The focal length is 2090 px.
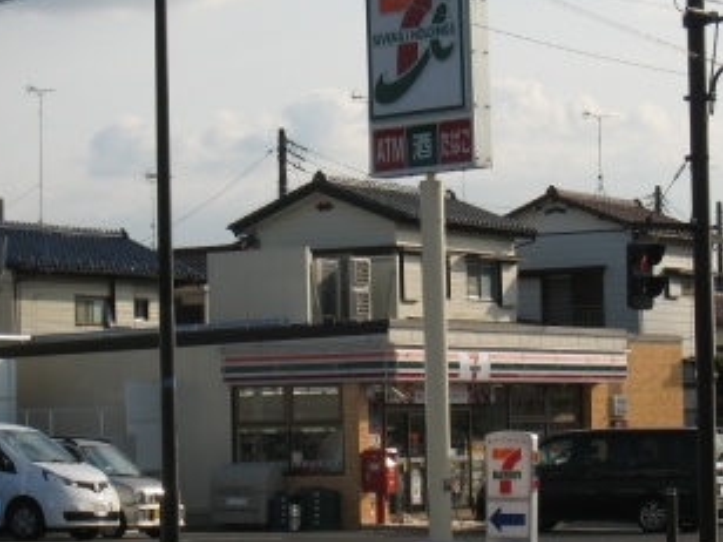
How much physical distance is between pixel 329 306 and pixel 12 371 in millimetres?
7244

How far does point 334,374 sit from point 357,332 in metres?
1.00

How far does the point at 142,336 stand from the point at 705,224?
883 inches

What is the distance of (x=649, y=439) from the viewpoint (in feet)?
125

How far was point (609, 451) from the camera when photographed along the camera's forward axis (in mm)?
38370

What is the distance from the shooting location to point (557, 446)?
3906 cm

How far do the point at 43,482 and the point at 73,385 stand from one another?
12.8m

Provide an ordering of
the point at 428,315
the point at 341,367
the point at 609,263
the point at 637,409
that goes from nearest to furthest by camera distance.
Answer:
the point at 428,315
the point at 341,367
the point at 637,409
the point at 609,263

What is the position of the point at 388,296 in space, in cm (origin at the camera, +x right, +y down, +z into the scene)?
(64, 61, 4925)

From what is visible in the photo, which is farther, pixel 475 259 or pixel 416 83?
pixel 475 259

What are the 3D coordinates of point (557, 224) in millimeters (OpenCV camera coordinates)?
(6027, -1443, 64327)

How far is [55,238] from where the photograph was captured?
6106 centimetres

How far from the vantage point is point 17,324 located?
5717 centimetres

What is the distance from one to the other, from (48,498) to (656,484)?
36.8 feet

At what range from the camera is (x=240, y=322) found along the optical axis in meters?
47.1

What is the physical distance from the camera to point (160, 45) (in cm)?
2223

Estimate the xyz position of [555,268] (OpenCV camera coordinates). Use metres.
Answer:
(5.92, -0.07, 63.96)

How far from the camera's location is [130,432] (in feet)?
146

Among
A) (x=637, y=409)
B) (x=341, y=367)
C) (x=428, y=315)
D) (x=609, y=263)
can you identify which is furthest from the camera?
(x=609, y=263)

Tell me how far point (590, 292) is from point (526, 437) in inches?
1451

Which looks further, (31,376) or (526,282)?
(526,282)

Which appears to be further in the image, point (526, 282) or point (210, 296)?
point (526, 282)

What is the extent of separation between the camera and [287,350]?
43.0 meters
